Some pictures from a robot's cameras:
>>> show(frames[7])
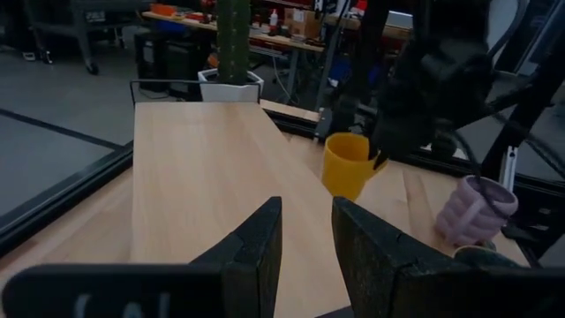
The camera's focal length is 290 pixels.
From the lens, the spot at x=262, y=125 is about 0.428 metres away.
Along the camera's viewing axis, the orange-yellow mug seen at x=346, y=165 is 0.469 metres out.
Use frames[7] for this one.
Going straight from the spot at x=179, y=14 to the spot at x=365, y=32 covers 3.003 metres.
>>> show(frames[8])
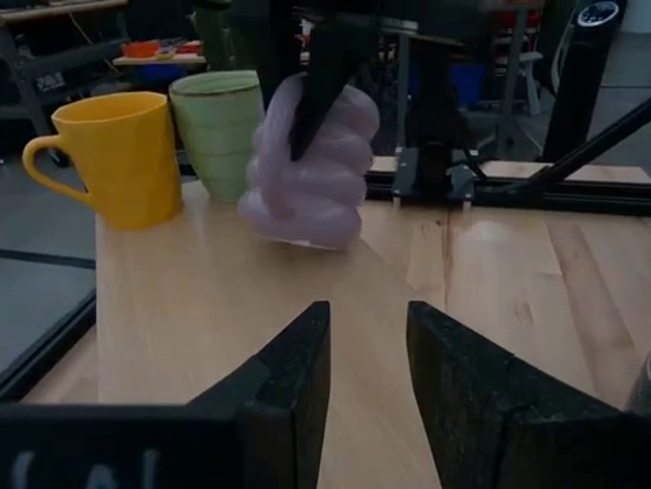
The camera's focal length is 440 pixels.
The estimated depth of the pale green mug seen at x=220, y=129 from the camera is 0.368 metres.
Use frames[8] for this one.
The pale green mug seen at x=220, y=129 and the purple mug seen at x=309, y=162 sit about 0.137 metres from each other.
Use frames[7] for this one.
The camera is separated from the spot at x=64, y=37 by 3.306 metres.
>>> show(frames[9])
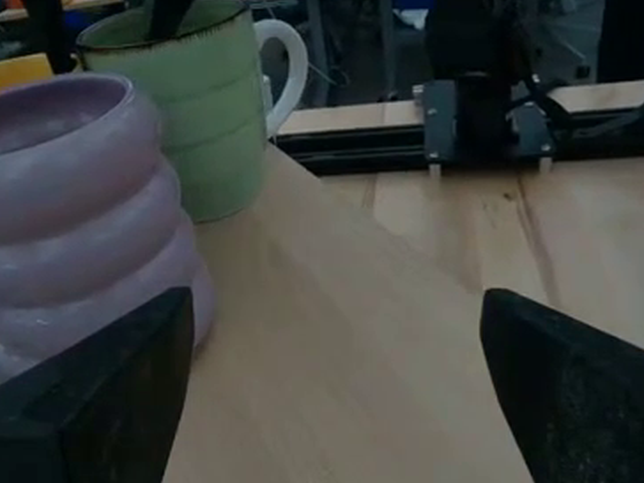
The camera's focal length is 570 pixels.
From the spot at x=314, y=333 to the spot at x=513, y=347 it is 0.138 metres.
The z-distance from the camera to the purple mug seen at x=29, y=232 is 0.165 metres.
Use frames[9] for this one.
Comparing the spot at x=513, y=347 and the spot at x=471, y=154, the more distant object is the spot at x=471, y=154.
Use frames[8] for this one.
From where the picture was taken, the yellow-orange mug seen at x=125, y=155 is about 0.345 metres away.
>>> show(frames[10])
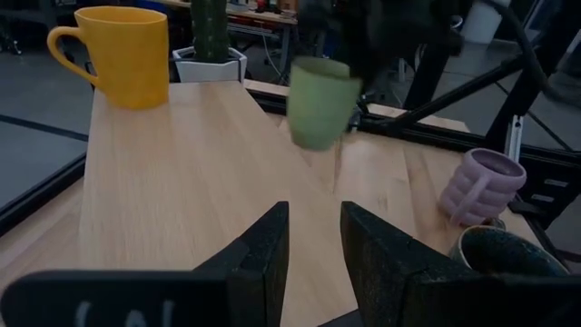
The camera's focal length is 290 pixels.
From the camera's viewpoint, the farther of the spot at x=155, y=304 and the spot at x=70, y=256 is the spot at x=70, y=256.
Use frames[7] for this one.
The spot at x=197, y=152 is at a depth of 0.334 metres.
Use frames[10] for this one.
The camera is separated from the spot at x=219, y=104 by 0.385 metres.
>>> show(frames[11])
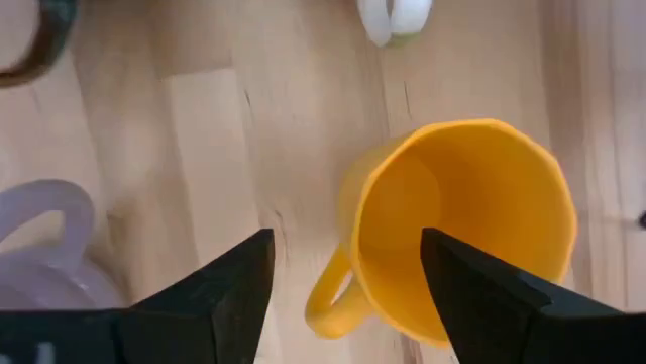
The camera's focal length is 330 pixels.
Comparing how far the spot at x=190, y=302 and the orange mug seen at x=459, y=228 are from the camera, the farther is the orange mug seen at x=459, y=228.
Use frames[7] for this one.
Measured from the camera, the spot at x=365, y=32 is 0.573 metres away.
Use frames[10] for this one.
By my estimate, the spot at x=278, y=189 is 0.259 metres from the camera.
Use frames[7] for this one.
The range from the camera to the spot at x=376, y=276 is 0.067 metres.
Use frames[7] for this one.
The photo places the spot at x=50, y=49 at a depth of 3.287 metres.
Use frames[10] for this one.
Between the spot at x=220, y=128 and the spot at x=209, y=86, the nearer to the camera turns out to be the spot at x=220, y=128.
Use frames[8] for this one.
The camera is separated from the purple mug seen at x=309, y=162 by 0.266 metres.
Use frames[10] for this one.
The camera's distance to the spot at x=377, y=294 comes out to 0.075 metres.
